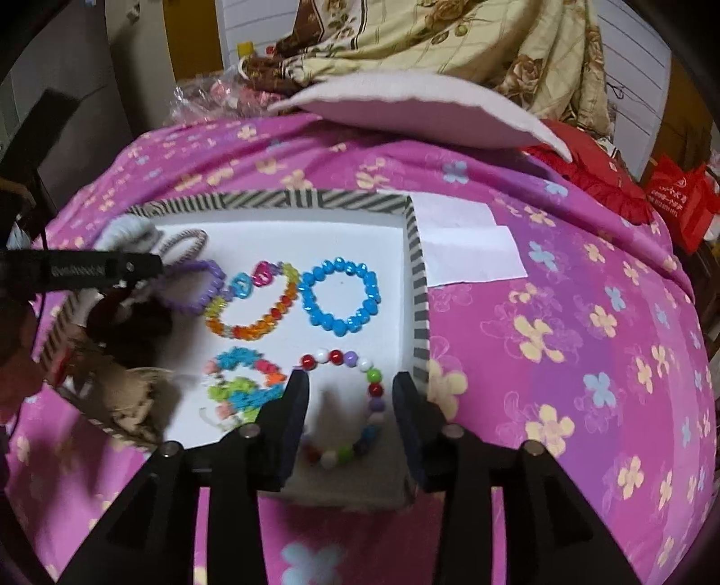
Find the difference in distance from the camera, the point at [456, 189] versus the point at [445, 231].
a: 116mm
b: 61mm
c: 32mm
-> b
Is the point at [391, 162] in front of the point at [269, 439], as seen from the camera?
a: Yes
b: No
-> b
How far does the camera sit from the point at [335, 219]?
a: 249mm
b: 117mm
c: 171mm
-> a
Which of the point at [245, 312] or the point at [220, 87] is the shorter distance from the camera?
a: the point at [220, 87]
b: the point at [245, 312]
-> b
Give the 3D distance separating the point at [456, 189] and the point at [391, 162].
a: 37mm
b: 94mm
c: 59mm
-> b
